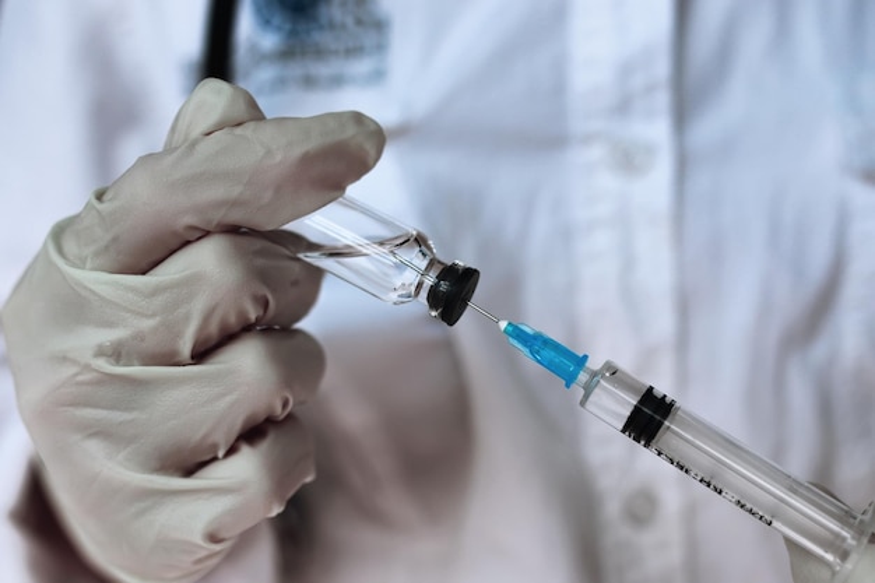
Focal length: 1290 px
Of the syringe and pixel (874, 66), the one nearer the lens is the syringe.
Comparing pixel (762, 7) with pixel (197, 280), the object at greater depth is pixel (762, 7).
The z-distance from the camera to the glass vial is 0.34 m.
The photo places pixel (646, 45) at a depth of 0.38 m.
